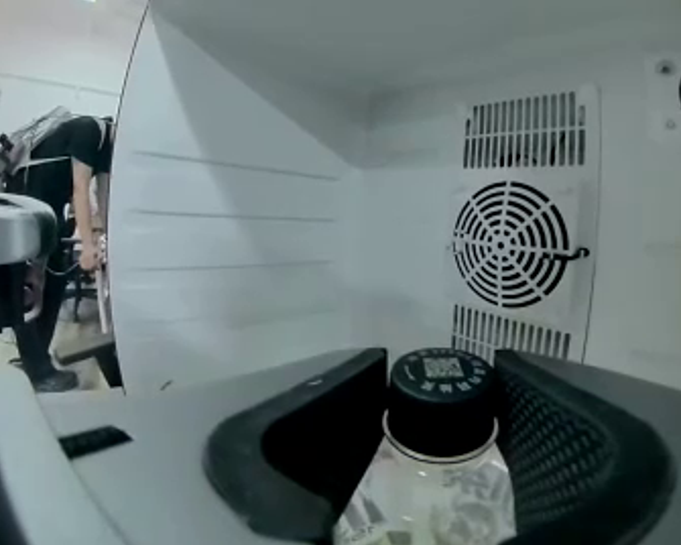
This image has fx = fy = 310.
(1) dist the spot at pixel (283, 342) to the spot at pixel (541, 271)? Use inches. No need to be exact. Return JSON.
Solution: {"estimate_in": 9}
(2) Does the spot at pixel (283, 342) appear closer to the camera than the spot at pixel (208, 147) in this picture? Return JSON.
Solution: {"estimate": false}
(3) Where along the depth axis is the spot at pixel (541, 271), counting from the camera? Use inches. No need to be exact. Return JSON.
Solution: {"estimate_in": 6}
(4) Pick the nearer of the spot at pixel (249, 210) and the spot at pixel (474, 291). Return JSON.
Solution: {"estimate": "spot at pixel (474, 291)"}
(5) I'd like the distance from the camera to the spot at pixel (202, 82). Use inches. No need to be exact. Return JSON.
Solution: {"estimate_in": 8}
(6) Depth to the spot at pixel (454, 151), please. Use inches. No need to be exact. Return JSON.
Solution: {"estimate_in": 8}
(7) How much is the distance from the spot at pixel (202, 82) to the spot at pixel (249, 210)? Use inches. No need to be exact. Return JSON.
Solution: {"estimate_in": 4}
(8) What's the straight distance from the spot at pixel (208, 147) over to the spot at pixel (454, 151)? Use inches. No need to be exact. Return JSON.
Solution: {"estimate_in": 8}
